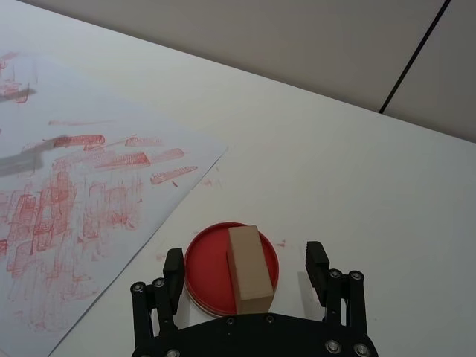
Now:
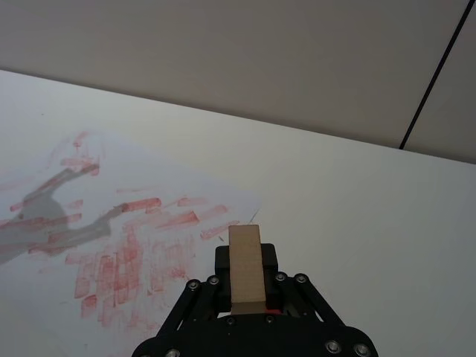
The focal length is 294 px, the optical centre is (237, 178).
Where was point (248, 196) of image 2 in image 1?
[210, 142]
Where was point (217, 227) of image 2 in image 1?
[171, 172]
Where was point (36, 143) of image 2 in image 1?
out of view
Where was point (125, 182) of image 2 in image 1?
[61, 114]
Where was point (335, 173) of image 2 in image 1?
[307, 127]
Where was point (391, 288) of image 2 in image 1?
[360, 245]
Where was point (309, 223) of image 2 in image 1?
[277, 175]
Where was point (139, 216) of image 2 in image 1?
[75, 152]
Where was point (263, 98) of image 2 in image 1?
[235, 39]
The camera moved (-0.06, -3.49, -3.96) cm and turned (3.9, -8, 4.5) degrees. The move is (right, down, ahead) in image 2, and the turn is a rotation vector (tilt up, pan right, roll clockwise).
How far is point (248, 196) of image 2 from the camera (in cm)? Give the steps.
In image 1: (210, 142)
Lens distortion: small
Without the rotation = (210, 142) rotated by (-3.9, 8, -4.5) degrees = (249, 163)
Parallax in y = 163 - 196 = -33 px
Pixels from centre = 163 - 178 = -15 px
Depth = (focal length * move down - pixels from centre * move ahead) / parallax = (294 * (-3.49) - (-15) * (-3.96)) / (-33) = (-1026.06 - 59.4) / (-33) = -1085.46 / (-33) = 32.9 cm
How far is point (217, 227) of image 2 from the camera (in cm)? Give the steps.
In image 1: (171, 172)
Lens distortion: small
Without the rotation = (171, 172) rotated by (-3.9, 8, -4.5) degrees = (214, 195)
Parallax in y = 195 - 227 = -32 px
Pixels from centre = 195 - 178 = 17 px
Depth = (focal length * move down - pixels from centre * move ahead) / parallax = (294 * (-3.49) - 17 * (-3.96)) / (-32) = (-1026.06 - (-67.32)) / (-32) = -958.74 / (-32) = 30.0 cm
